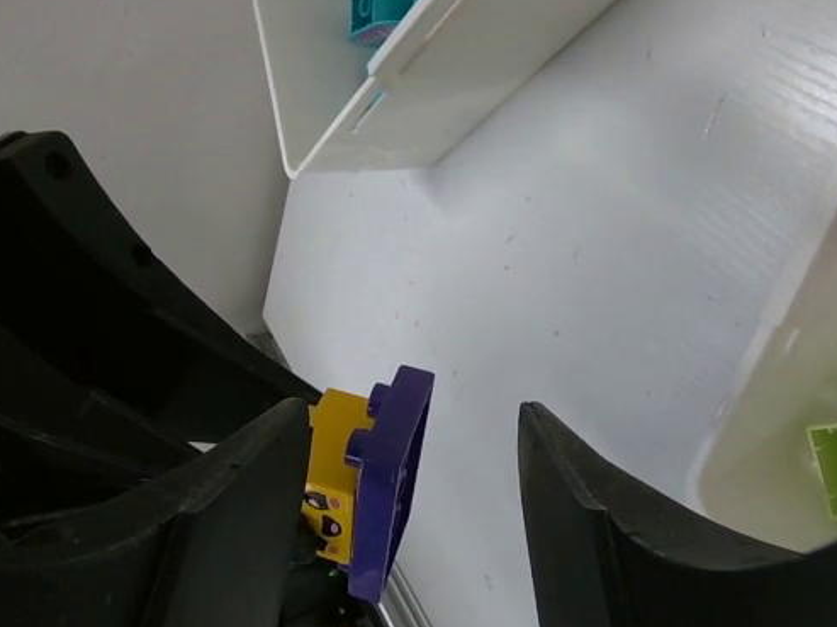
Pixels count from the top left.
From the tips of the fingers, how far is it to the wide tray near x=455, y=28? I estimate 20.6 cm.
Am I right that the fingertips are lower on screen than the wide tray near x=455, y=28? Yes.
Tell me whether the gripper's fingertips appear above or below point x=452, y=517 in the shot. The gripper's fingertips appear above point x=452, y=517 in the shot.
